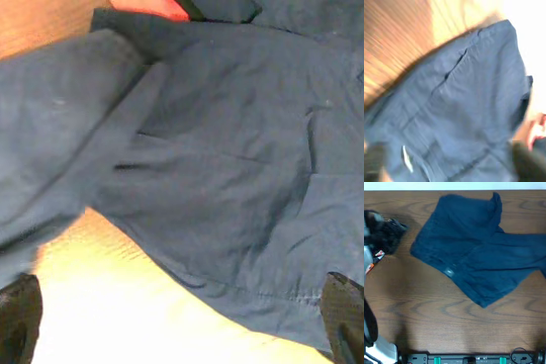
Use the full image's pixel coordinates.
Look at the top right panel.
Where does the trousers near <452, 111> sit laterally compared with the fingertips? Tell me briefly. Close to 0.3in to the right.
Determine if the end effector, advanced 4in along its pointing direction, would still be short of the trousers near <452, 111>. yes
